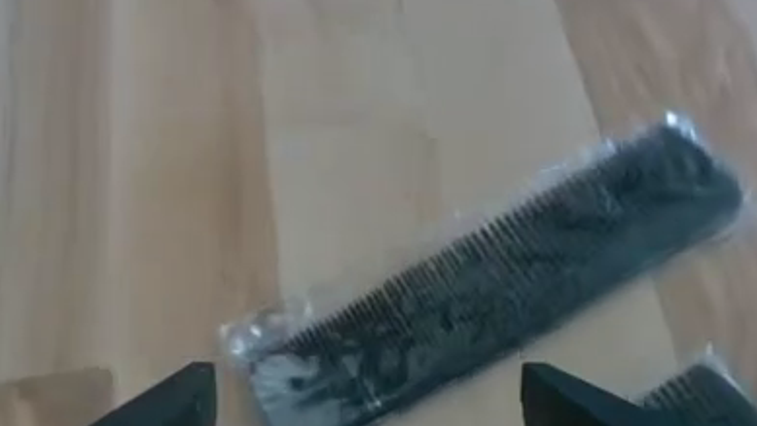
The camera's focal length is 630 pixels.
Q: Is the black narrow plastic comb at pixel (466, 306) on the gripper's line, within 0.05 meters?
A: Yes.
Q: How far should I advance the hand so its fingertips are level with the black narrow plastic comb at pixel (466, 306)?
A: About 1.7 inches.
